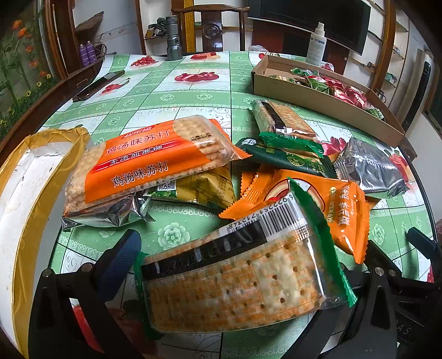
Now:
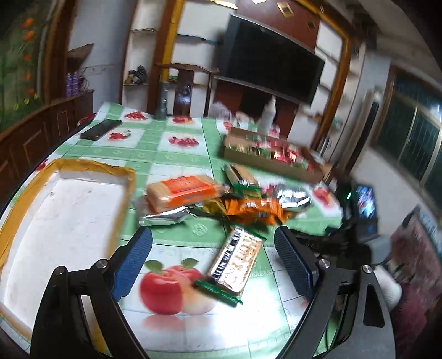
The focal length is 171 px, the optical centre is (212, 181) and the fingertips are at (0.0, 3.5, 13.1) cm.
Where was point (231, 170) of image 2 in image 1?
[262, 108]
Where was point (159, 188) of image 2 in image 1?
[89, 158]
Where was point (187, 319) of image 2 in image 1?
out of view
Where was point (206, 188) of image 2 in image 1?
[176, 151]
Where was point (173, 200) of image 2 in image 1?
[92, 185]
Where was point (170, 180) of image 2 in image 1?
[118, 137]
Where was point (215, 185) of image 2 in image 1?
[204, 141]
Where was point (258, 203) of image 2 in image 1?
[317, 182]
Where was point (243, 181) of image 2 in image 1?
[284, 127]
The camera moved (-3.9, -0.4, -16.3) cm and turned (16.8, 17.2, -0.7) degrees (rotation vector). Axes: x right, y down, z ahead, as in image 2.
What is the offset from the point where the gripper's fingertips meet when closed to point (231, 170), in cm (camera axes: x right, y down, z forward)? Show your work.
In image 1: (262, 108)
Lens distortion: too large to triangulate
Depth ≈ 35.1 cm
Right of the camera = (x − centre x) × depth ÷ focal length = (231 − 212) × 35.1 ÷ 171 = 3.9 cm
Down from the camera = (y − centre y) × depth ÷ focal length = (170 − 181) × 35.1 ÷ 171 = -2.3 cm
From the fingertips = (right, down, depth) − fingertips = (3.9, -2.3, 35.1) − (0.0, 3.5, 13.1) = (3.9, -5.8, 22.0) cm
Would closing now pinch that exact spot? no
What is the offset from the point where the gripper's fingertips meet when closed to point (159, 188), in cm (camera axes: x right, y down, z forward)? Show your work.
In image 1: (89, 158)
Lens distortion: too large to triangulate
Depth ≈ 22.5 cm
Right of the camera ≈ -7.2 cm
Down from the camera ≈ 1.0 cm
From the fingertips = (right, down, depth) − fingertips = (-7.2, 1.0, 22.5) − (0.0, 3.5, 13.1) = (-7.2, -2.5, 9.4) cm
Would closing now pinch that exact spot? no
